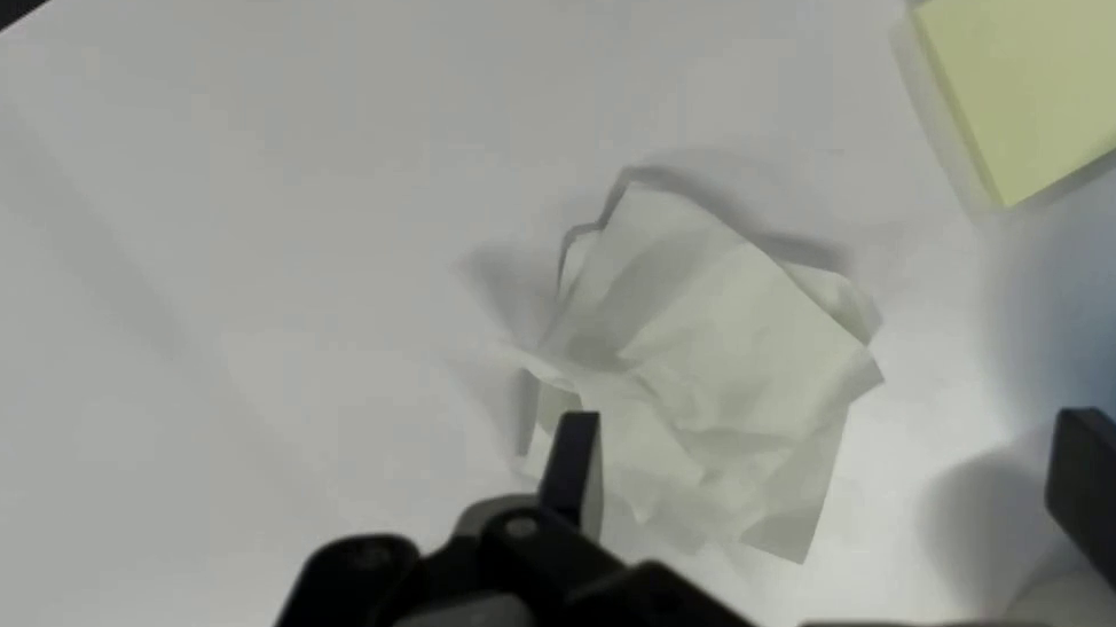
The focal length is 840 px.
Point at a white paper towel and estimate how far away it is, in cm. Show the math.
Location: (706, 338)
Edge pixels: (557, 315), (839, 436)
Size in pixels = sqrt((839 - 557)^2 + (436 - 315)^2) = 307 px
Actual size: about 12.6 cm
Distance = focal length * actual size / size in pixels = 840 * 12.6 / 307 = 34.5 cm
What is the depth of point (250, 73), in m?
0.29
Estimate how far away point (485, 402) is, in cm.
33.6
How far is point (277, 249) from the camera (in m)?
0.31
